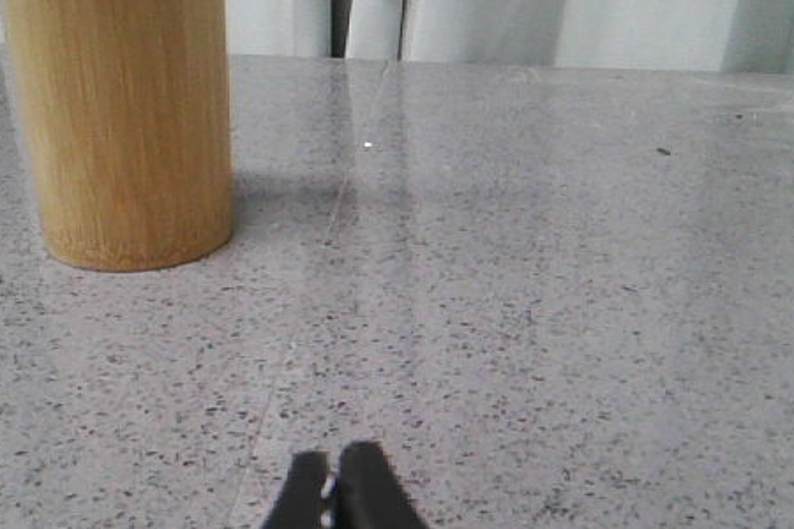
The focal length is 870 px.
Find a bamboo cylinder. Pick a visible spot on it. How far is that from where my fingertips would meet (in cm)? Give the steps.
Where the fingertips would meet: at (356, 514), depth ≈ 11.7 cm
Bamboo cylinder: at (119, 80), depth ≈ 30.5 cm
Forward = object depth - fingertip depth = 30.5 - 11.7 = 18.8 cm
Right of the fingertips ≈ -7.8 cm
Down from the fingertips ≈ -10.0 cm
Straight-line distance = sqrt(forward^2 + right^2 + down^2) = sqrt(18.8^2 + (-7.8)^2 + (-10.0)^2) = 22.7 cm
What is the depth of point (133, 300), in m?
0.32
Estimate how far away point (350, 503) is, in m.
0.10
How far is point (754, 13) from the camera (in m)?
0.62
